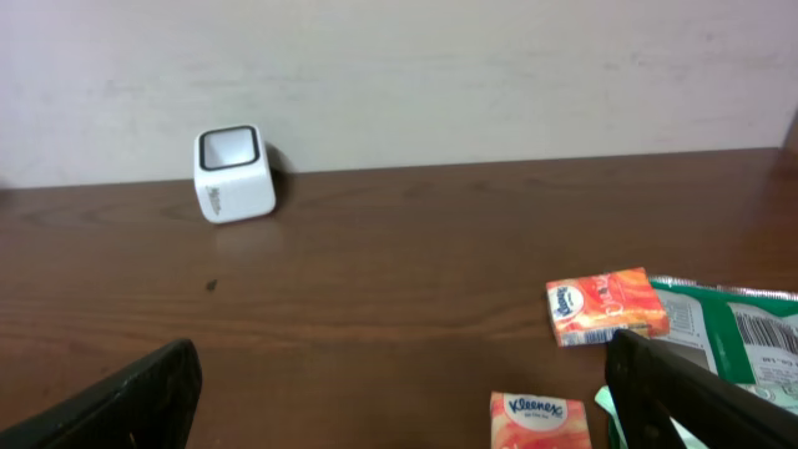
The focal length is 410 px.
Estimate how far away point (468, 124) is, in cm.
58.8
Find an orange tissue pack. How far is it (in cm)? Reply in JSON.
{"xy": [605, 303], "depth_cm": 29.1}
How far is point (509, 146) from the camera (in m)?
0.605
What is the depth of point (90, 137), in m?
0.600
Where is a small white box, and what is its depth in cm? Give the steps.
Pixel: (233, 185)
Endpoints: (195, 181), (268, 166)
Span in pixels = sqrt((268 - 195)^2 + (181 - 166)^2) = 75 px
Real span ≈ 8.6 cm
Depth = focal length * real span / span in pixels = 410 * 8.6 / 75 = 47.0 cm
